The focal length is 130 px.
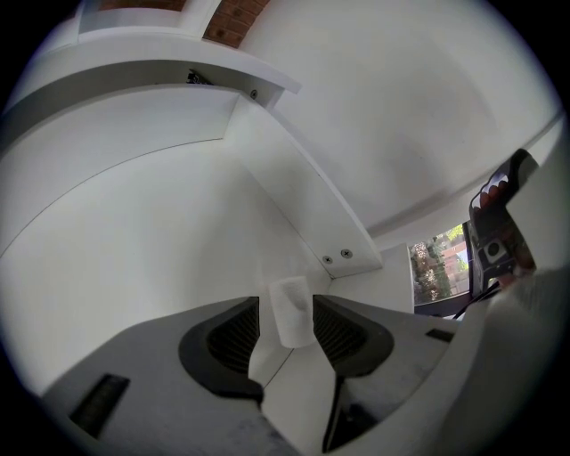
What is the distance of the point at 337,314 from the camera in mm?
66

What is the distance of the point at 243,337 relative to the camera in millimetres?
71

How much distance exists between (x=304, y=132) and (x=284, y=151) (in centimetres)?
43.1

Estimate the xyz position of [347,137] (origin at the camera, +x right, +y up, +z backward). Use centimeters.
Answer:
(20.4, 30.1, -37.7)

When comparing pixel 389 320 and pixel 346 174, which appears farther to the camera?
pixel 346 174

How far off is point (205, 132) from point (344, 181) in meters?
0.452

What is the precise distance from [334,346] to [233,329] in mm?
63

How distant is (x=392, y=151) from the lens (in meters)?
0.322

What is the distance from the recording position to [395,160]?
0.327 m

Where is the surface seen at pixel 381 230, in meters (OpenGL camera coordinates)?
(0.353, -0.010, -0.439)

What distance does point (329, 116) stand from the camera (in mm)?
371

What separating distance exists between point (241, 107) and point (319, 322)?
22.0cm

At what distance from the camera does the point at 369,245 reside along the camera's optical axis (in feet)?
0.435

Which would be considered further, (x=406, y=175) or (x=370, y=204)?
(x=370, y=204)

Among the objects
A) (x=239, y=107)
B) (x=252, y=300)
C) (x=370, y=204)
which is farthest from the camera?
(x=370, y=204)

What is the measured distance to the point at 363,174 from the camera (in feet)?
1.321

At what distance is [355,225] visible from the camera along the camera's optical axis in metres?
0.131
